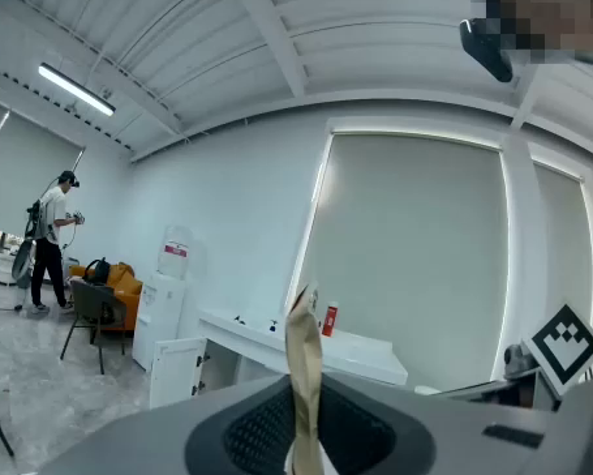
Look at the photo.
estimated 3D distance, the surface at column 454, row 298 to the surface at column 408, row 182	0.95 m.
depth at the surface at column 386, row 112	1.63 m.
depth reading for the surface at column 426, row 210	1.33 m.
line length the surface at column 386, row 112 to the surface at column 426, row 210	1.01 m.
depth of the surface at column 441, row 238	1.22 m.
nearer the camera, the surface at column 408, row 182 or the surface at column 454, row 298	The surface at column 454, row 298.
the surface at column 297, row 264 z-depth	1.48 m.
the surface at column 372, row 262 depth estimate	1.34 m.
